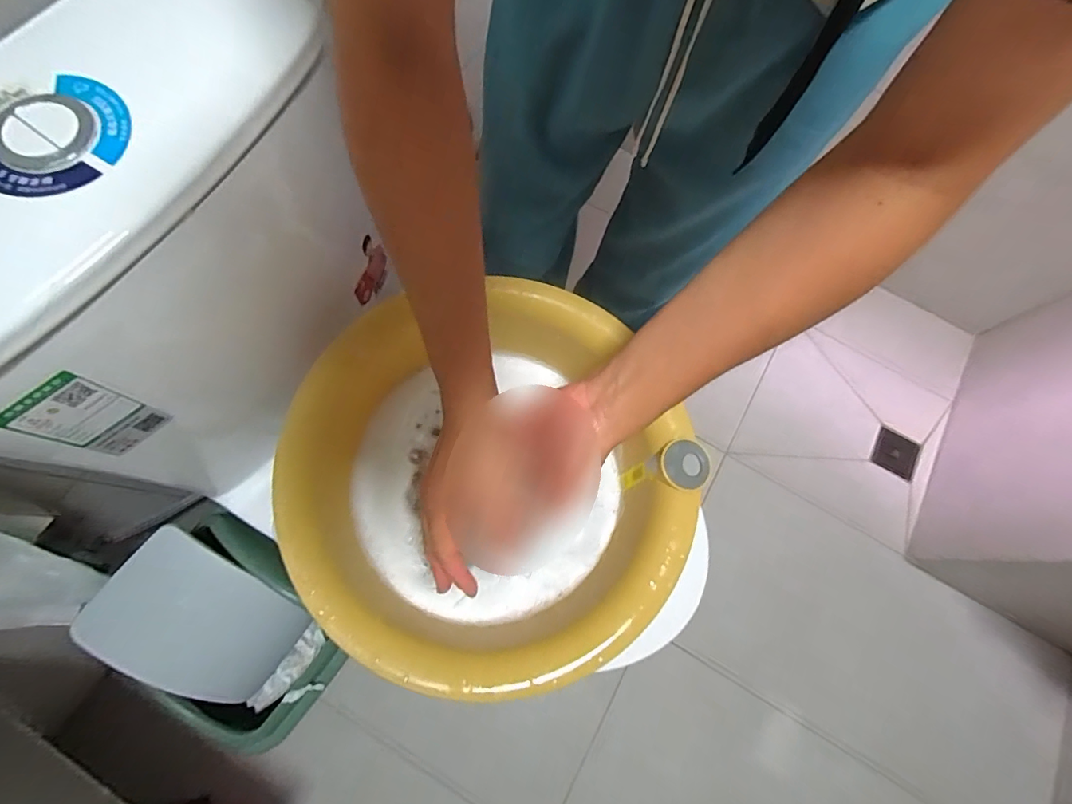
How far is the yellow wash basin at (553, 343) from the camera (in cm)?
45.4
